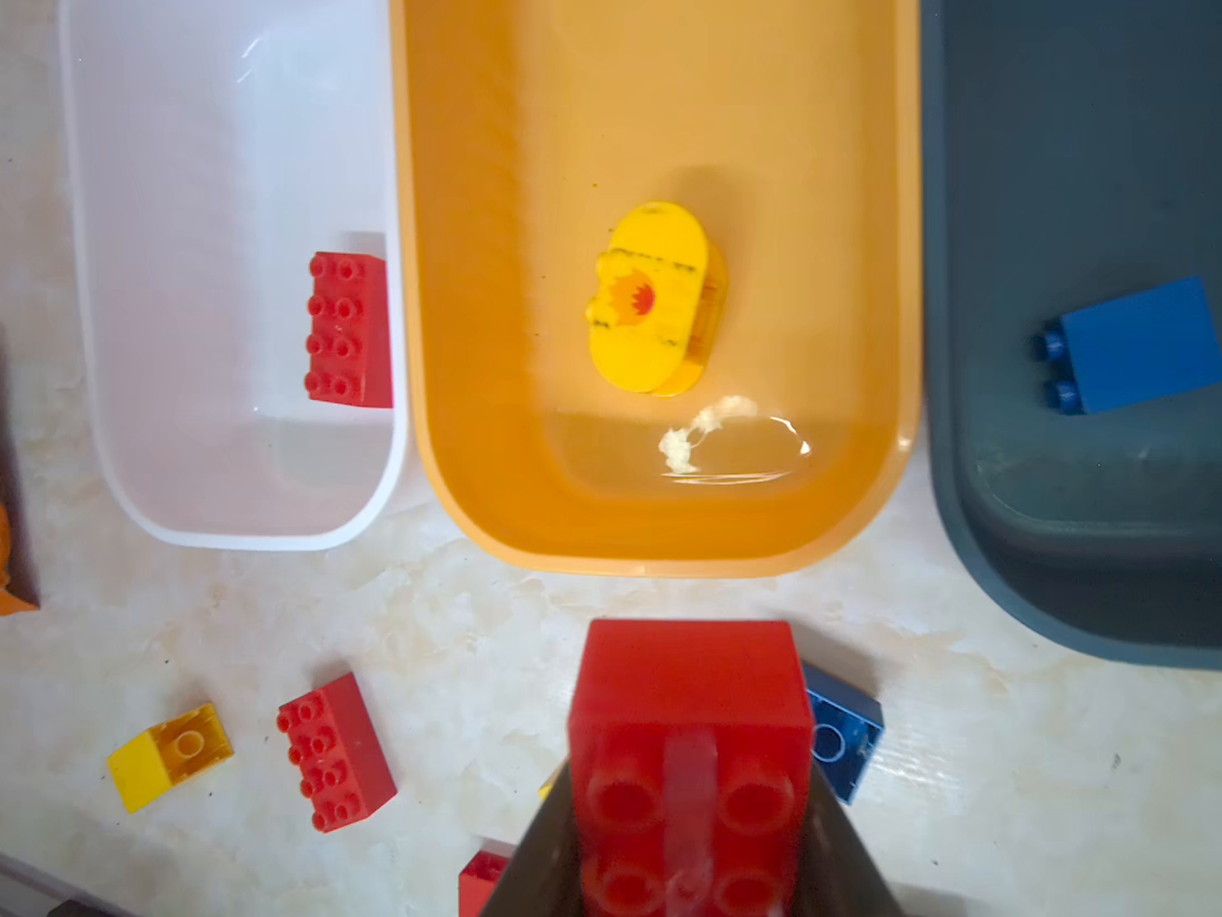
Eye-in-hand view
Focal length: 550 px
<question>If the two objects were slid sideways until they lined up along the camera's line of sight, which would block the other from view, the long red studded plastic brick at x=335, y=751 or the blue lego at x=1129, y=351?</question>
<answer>the blue lego</answer>
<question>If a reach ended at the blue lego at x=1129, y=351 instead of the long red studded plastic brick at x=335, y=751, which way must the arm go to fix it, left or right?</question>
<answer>left</answer>
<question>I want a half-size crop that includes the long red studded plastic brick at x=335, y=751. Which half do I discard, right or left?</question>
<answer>right</answer>
